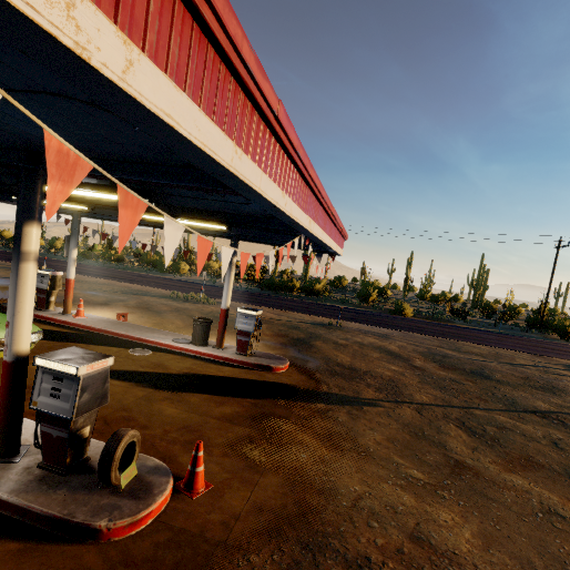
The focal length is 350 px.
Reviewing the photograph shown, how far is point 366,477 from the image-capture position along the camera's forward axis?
601 centimetres

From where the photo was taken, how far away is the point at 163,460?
5.59 metres

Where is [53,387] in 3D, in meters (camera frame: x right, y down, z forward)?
(-2.98, 1.33, 4.55)

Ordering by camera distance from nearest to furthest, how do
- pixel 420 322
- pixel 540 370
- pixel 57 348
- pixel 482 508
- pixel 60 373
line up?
pixel 60 373, pixel 482 508, pixel 57 348, pixel 540 370, pixel 420 322

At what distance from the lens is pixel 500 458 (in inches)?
290

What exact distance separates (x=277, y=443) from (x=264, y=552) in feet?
8.47

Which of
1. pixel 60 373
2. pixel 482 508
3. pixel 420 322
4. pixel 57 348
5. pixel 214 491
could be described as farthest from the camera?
pixel 420 322

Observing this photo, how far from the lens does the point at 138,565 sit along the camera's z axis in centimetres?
369

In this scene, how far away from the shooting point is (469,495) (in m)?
5.91

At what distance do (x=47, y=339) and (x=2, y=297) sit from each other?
7.10 m

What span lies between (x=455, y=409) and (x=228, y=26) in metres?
10.6

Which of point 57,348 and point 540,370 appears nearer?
point 57,348

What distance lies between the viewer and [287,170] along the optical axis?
4190mm

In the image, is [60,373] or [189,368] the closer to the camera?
[60,373]

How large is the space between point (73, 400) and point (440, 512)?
5506 mm

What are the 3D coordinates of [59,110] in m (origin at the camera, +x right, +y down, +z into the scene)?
(-1.77, -1.36, 2.84)

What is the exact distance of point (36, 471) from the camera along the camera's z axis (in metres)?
4.60

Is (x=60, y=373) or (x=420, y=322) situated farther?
(x=420, y=322)

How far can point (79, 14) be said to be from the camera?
1.25m

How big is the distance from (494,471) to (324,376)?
545cm

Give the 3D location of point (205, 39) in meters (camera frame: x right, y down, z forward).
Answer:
(-0.45, -1.40, 2.07)

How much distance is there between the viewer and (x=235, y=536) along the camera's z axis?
169 inches

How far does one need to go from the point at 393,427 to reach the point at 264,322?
1052 centimetres
